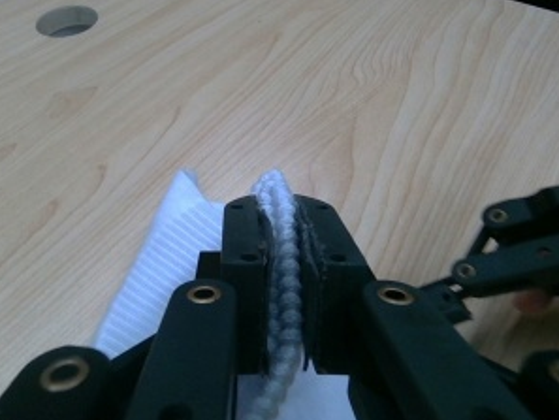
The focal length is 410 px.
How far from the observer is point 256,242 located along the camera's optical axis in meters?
0.088

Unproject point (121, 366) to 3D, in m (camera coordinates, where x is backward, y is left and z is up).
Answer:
(-0.062, 0.025, -0.024)

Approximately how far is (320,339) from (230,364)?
2.8 cm

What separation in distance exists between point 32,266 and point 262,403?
0.153m

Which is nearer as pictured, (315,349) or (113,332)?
(315,349)

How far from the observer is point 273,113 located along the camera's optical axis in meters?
0.262

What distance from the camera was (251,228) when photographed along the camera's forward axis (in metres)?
0.094

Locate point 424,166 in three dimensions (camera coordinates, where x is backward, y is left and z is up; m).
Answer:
(-0.242, -0.082, 0.025)

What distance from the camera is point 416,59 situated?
30.7 cm

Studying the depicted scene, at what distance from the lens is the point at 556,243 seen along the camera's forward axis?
14.0cm

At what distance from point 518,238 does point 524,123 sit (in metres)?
0.148

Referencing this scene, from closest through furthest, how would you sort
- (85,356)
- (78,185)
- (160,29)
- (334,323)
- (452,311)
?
(85,356), (334,323), (452,311), (78,185), (160,29)

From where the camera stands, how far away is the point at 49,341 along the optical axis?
16.5cm

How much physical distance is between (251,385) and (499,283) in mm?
100

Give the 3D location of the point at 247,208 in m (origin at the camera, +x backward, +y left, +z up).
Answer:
(-0.110, 0.009, 0.001)

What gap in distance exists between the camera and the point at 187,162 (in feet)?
0.762

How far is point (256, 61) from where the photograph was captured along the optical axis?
296 millimetres

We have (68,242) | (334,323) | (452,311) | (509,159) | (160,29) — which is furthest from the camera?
(160,29)

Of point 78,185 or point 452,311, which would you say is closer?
point 452,311

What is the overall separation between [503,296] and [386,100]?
0.140 metres

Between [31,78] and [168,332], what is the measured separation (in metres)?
0.285

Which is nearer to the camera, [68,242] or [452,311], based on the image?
[452,311]

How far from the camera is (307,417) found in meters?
0.147
